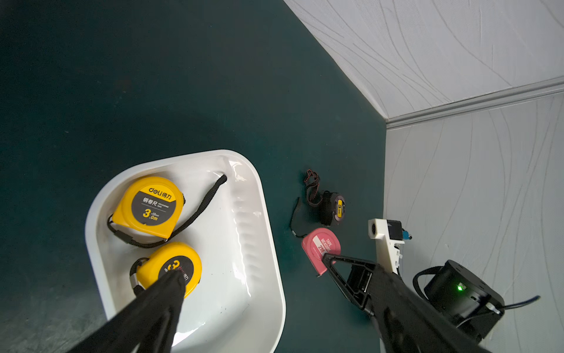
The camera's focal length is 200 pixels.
which way to nudge the arm for the black round label located at [179, 262], left or right
Answer: left
Along the approach direction, how far is the black round label located at [179, 262] past the fingertips? Measure in millimetres. Digits only.
Answer: 84
